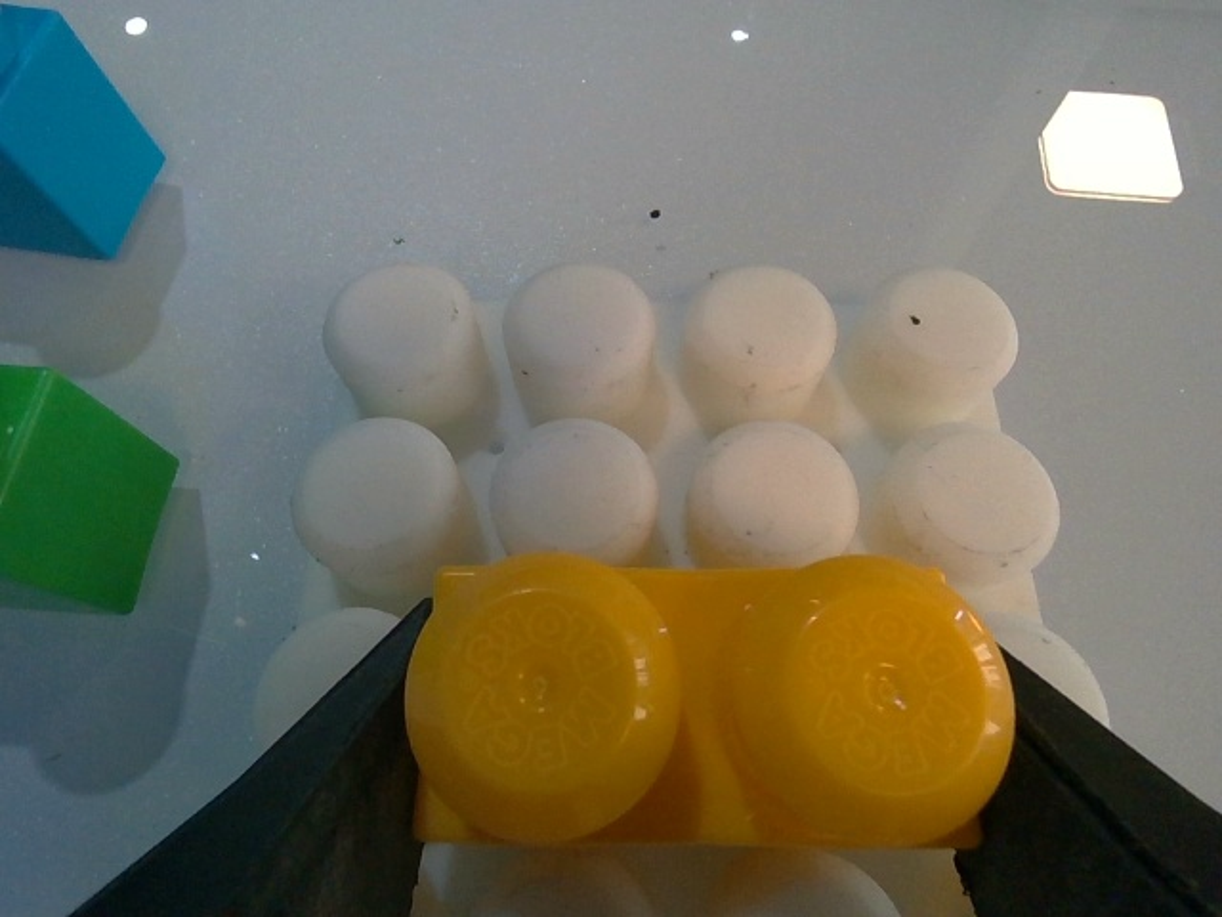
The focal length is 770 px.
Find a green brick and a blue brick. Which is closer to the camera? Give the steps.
Green brick: at (67, 488), depth ≈ 12.3 cm
Blue brick: at (67, 134), depth ≈ 15.6 cm
Comparison: 12.3 < 15.6
Closer: green brick
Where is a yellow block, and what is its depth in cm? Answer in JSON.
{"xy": [707, 698], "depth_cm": 8.0}
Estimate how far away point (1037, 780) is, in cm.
7.0
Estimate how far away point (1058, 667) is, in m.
0.122
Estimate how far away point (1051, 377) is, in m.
0.156
